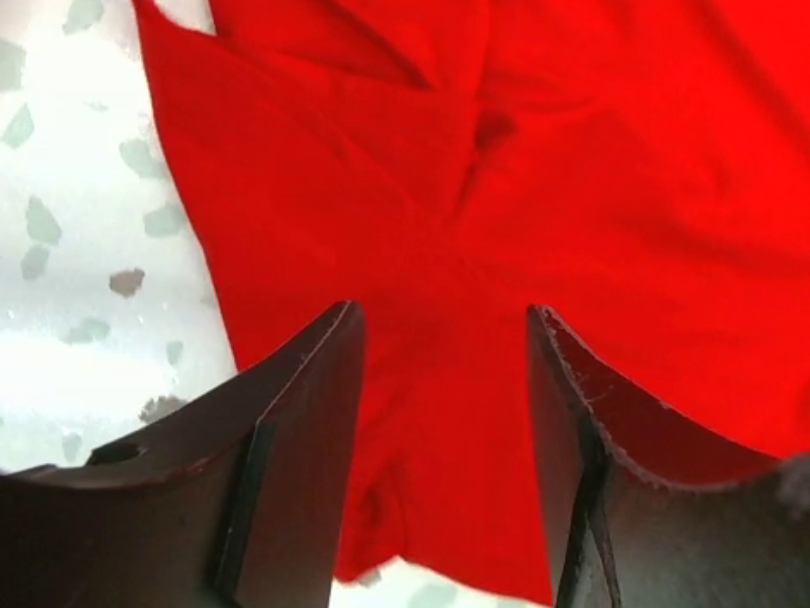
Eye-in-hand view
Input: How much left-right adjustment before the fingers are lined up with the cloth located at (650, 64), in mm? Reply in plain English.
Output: Measured sideways from the fingers, the position of the cloth located at (650, 64) is 78 millimeters right.
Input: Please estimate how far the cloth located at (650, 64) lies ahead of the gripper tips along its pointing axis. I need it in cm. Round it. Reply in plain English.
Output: For the fingertips to be even with the cloth located at (650, 64), the arm must advance 14 centimeters.
